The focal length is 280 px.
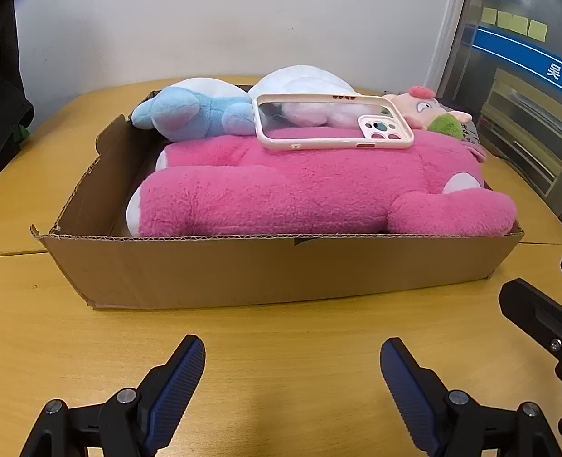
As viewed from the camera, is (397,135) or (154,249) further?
(397,135)

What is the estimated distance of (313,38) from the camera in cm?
81.3

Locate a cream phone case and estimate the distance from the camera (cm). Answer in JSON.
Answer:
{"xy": [331, 124], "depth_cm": 27.7}

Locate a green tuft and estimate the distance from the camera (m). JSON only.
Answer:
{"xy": [446, 126], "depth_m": 0.301}

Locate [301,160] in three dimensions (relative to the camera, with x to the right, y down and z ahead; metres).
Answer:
(0.016, -0.055, 0.223)

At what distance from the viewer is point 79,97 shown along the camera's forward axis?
76.6 cm

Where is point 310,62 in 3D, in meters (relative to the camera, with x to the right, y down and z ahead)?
(0.099, -0.599, 0.877)

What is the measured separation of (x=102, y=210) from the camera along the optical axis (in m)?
0.25

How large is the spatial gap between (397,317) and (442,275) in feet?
0.22

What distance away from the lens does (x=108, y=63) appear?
0.76 m

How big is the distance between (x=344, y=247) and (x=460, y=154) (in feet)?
0.61

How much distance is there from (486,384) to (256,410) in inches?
8.45

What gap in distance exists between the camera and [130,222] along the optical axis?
0.19 m

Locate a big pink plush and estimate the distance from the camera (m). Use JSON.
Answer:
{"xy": [299, 194], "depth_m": 0.208}

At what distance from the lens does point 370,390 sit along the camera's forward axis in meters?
0.18

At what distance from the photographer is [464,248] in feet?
0.69

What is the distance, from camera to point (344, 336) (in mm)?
216

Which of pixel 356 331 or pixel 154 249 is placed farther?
pixel 356 331

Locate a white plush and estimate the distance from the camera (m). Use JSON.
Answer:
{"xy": [304, 81], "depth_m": 0.299}

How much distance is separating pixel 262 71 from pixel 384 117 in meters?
0.79

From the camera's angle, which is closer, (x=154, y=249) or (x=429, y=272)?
(x=154, y=249)

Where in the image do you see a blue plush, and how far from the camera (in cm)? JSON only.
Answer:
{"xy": [181, 112], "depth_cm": 25.6}

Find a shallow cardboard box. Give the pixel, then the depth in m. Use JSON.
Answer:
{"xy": [268, 267], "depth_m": 0.188}
